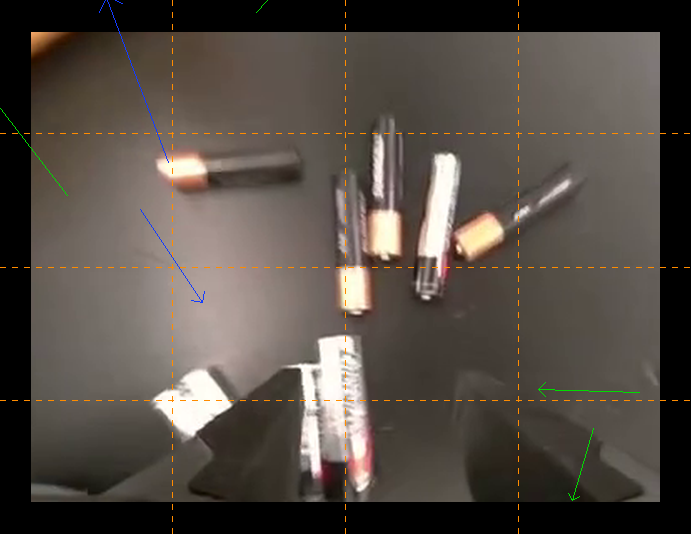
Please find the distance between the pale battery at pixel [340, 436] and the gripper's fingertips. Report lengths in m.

0.060

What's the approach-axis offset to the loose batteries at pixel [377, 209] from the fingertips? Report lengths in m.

0.069

